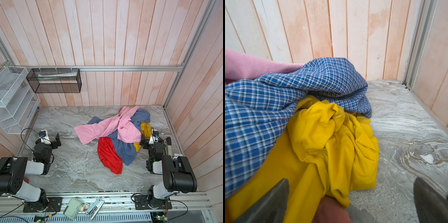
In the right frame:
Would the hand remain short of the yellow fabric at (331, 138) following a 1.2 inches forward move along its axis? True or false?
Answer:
True
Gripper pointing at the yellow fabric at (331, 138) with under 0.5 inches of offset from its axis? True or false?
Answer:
False
